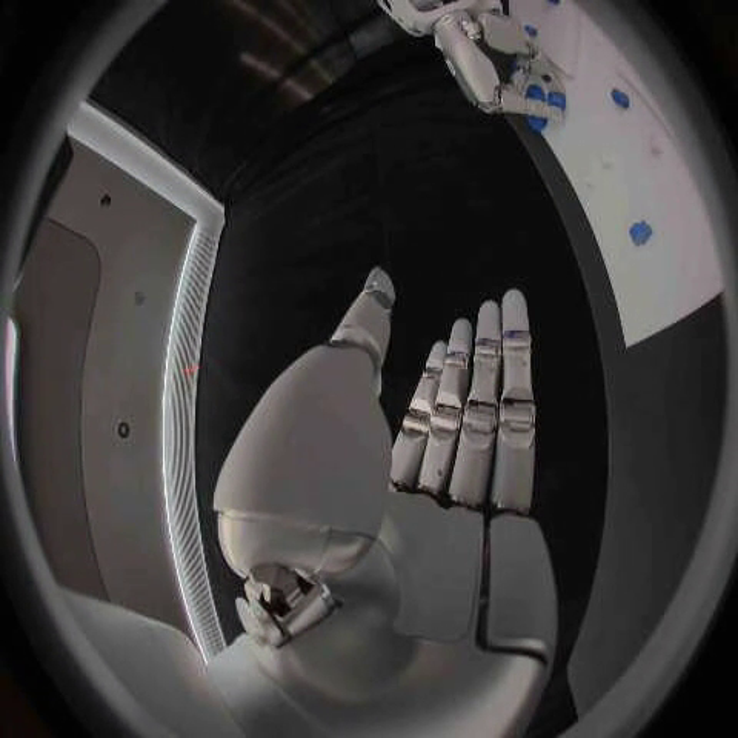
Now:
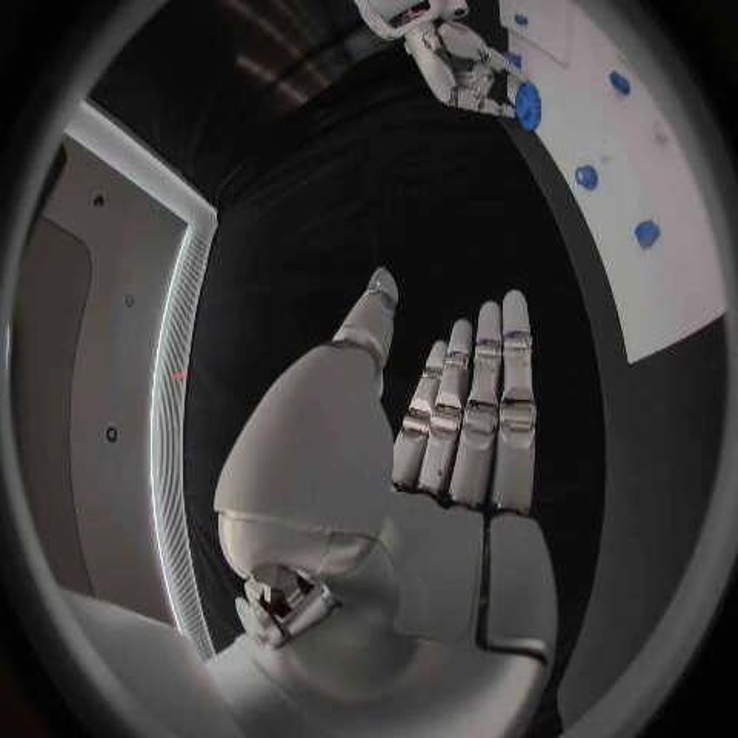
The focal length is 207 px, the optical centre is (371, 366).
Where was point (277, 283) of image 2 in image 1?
[288, 279]
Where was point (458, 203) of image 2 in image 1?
[466, 200]
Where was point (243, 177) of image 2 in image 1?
[250, 174]
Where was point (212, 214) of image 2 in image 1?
[220, 211]
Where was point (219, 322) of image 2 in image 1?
[229, 318]
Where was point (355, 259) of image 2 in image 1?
[366, 254]
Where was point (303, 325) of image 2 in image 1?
[315, 319]
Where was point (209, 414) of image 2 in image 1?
[221, 409]
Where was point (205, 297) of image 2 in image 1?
[214, 294]
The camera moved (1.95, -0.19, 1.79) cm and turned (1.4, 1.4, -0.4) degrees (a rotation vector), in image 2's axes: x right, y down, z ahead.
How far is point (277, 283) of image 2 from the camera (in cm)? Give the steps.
Same point in image 1: (288, 279)
Lens distortion: too large to triangulate
Estimated depth ≈ 72.1 cm
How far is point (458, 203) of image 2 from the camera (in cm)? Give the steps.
Same point in image 1: (466, 200)
Lens distortion: too large to triangulate
Estimated depth ≈ 53.9 cm
